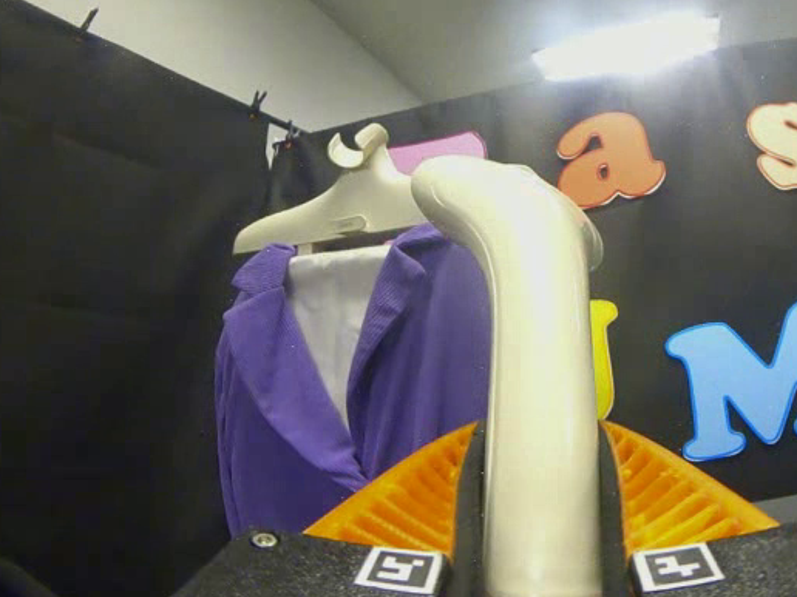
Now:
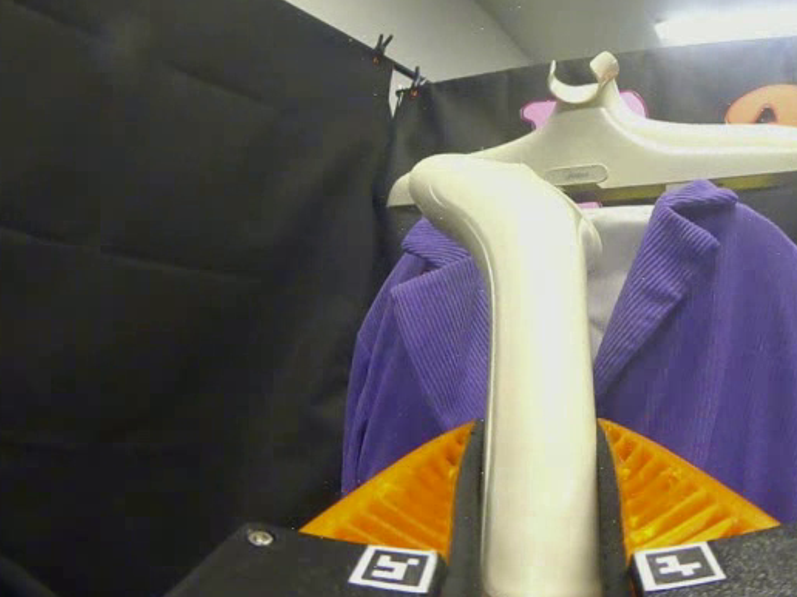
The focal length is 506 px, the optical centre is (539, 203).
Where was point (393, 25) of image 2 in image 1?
[270, 77]
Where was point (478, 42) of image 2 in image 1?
[356, 84]
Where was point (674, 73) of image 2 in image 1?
[512, 111]
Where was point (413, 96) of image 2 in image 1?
[287, 148]
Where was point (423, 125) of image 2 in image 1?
[295, 175]
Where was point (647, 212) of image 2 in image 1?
[386, 249]
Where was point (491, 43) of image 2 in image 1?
[371, 84]
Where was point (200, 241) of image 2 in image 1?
[107, 290]
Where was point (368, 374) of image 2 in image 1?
[222, 379]
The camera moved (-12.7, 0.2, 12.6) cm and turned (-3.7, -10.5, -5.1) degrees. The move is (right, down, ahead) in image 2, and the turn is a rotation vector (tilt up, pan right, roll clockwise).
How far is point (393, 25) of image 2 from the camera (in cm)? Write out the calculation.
Same point in image 1: (270, 77)
Lens distortion: too large to triangulate
Depth by eye ~ 213.4 cm
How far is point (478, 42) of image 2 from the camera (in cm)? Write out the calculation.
Same point in image 1: (356, 84)
Lens distortion: too large to triangulate
Depth by eye ~ 301.0 cm
